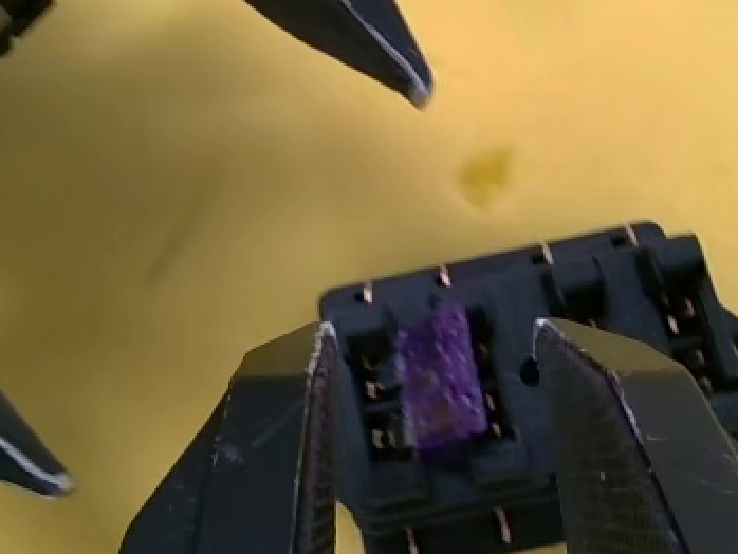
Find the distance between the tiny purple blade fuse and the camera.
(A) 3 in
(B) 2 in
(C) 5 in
C
